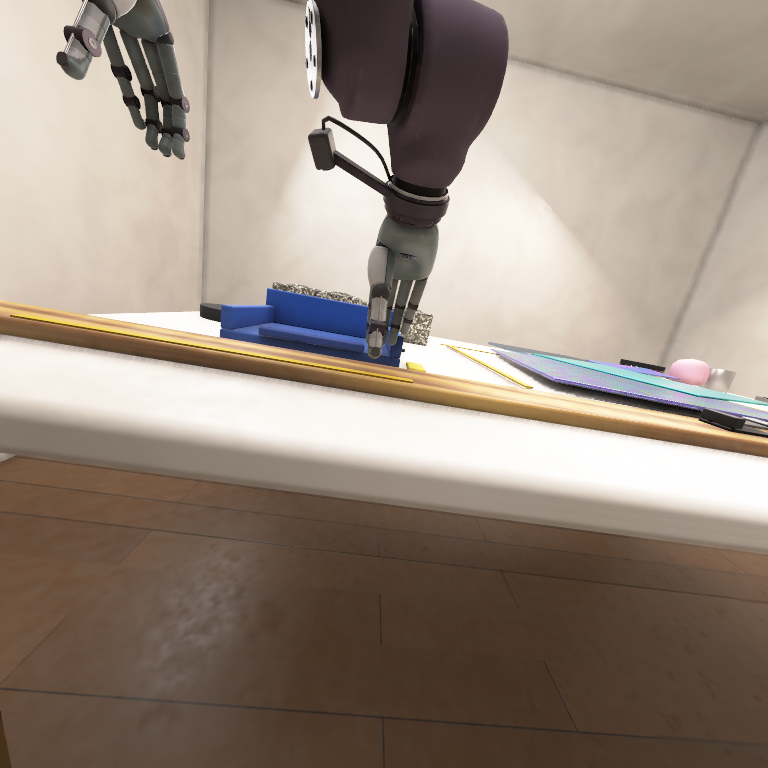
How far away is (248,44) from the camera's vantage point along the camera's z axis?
192.7 centimetres

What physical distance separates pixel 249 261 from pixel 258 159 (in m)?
0.685

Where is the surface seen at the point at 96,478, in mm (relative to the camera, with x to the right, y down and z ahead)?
(-1121, 368, 1157)

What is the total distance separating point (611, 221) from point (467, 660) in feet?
9.533

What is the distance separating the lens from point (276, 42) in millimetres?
1929

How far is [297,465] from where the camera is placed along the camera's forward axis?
188 mm

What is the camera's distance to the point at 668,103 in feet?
6.862

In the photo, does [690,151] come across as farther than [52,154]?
Yes

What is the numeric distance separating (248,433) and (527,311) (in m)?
2.639

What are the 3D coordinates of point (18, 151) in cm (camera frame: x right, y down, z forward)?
(-129.5, -82.4, 105.1)

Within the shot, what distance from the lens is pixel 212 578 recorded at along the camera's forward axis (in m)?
0.855

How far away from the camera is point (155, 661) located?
653mm

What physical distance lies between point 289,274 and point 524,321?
6.300ft

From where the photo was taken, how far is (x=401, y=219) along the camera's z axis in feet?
0.940

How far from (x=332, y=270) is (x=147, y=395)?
2270 millimetres

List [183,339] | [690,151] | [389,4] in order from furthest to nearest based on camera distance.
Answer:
1. [690,151]
2. [183,339]
3. [389,4]

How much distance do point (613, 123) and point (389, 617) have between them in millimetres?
3248

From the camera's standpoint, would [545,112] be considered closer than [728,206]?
Yes

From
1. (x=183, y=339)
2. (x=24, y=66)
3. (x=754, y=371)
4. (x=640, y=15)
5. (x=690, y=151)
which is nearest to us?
(x=183, y=339)

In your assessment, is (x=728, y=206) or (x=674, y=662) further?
(x=728, y=206)

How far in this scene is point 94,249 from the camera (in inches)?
54.59

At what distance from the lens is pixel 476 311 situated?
240.8cm

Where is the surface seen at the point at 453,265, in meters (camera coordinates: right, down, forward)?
(0.542, -0.924, 2.313)
